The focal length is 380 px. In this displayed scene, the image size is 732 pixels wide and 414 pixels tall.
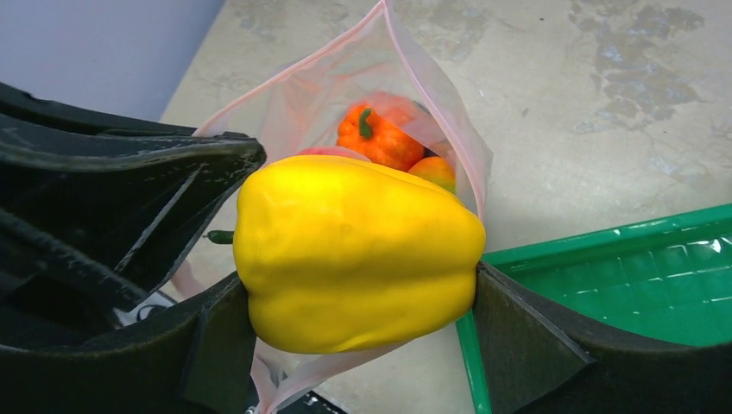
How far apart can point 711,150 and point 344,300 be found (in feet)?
1.365

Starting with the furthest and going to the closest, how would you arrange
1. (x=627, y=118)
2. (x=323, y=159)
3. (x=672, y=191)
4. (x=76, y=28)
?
(x=76, y=28)
(x=627, y=118)
(x=672, y=191)
(x=323, y=159)

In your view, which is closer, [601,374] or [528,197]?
[601,374]

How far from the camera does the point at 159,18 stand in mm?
524

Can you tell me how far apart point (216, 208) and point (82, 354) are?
0.380ft

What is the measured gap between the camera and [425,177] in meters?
0.303

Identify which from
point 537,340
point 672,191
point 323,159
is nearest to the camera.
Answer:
point 537,340

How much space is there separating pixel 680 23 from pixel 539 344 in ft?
1.533

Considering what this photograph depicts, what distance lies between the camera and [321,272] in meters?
0.106

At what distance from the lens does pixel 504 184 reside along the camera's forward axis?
39.7 centimetres

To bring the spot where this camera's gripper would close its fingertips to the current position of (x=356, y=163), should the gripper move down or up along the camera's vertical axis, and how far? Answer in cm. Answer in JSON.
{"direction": "up", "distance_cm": 4.1}

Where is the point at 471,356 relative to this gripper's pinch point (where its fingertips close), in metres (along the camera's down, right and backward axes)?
(0.094, 0.084, -0.163)

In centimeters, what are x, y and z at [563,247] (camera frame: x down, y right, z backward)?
(2.9, 15.7, -30.9)

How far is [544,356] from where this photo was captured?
0.282ft

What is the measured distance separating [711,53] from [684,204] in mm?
161

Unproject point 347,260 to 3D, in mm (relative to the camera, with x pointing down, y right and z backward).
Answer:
(14, -7, -105)

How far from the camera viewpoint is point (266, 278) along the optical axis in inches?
4.26

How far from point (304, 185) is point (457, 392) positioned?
1.092 feet

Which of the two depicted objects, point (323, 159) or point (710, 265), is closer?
point (323, 159)

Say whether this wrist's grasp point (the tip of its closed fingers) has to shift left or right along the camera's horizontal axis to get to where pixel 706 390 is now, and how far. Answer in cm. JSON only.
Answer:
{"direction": "right", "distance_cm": 4.5}

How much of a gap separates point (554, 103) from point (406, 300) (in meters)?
0.370

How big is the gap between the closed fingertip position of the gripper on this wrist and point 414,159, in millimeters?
192

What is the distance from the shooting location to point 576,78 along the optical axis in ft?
1.319

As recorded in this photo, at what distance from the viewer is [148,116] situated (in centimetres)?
56.1

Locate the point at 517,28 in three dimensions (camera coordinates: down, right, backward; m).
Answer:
(-0.213, 0.168, -0.433)

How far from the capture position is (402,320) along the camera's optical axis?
0.118 m
